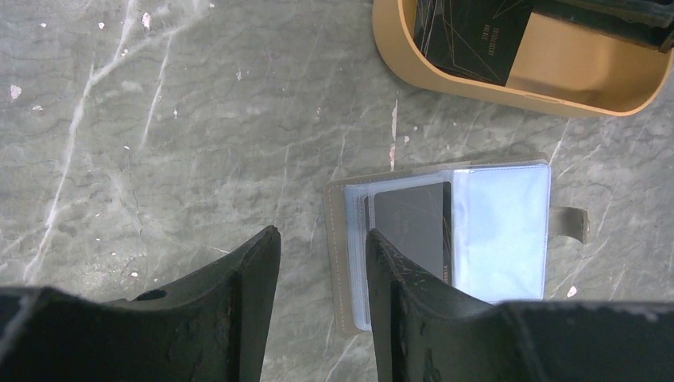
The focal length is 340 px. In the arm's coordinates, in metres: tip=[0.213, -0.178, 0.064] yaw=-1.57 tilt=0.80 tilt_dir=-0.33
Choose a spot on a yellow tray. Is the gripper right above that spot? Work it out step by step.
Yellow tray: pixel (583, 75)
Where the gripper would land: (294, 209)
Gap right in the picture ≈ 0.205 m
Gap up in the picture ≈ 0.090 m
Picture right, in the arm's axes = (cos(yaw), sin(yaw)) = (cos(-1.57), sin(-1.57)) = (0.001, -1.000)
Picture up, in the arm's axes = (-sin(yaw), cos(yaw)) = (1.000, 0.001)
Move = gap right × picture right + gap up × picture up = 0.205 × (0.001, -1.000) + 0.090 × (1.000, 0.001) = (0.090, -0.205) m
Target = tip + move = (0.213, -0.178) + (0.090, -0.205) = (0.303, -0.383) m
Distance to move = √(0.090² + (-0.205)²) = 0.224 m
Lined up (within 0.02 m)? 0.224 ≥ 0.02, so no
